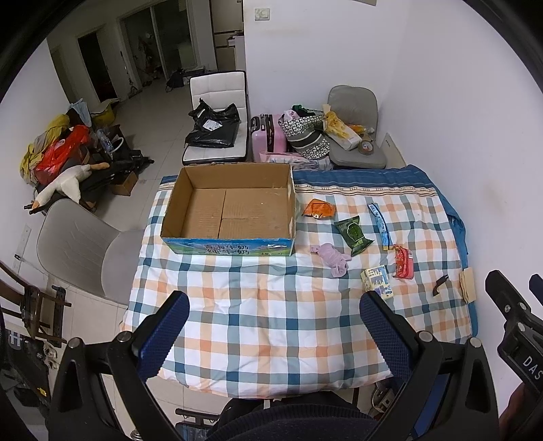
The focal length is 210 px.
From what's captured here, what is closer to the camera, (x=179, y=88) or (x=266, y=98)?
(x=266, y=98)

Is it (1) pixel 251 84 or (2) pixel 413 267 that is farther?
(1) pixel 251 84

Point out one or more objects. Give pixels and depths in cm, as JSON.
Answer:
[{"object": "open cardboard box", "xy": [231, 210], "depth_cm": 62.9}, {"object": "counter", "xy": [272, 305], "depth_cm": 49.1}]

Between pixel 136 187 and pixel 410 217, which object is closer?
pixel 410 217

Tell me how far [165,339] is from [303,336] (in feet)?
1.461

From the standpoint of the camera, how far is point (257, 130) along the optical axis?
49.14 inches

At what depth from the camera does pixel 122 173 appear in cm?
158.3

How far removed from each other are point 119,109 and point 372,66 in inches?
168.14

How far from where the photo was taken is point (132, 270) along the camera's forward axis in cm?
83.0

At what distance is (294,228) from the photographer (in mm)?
492

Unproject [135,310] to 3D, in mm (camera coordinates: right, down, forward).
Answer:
(-393, 222, 461)

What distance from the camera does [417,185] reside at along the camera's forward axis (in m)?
0.677

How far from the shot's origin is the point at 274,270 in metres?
0.535

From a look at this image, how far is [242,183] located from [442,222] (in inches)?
29.58

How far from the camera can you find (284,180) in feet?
2.149

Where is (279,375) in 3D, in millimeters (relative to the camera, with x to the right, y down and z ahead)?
(11, 339, 406)

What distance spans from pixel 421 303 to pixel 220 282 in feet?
1.956

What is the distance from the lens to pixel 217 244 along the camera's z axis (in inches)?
19.49
